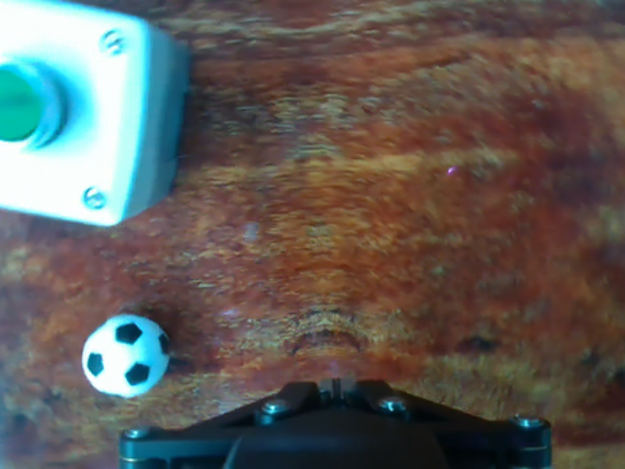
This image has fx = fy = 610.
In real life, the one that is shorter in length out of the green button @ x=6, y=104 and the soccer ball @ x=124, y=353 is the green button.
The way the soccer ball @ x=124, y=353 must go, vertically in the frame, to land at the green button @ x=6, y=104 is up.
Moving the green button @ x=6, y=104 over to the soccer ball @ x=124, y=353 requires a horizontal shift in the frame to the right.
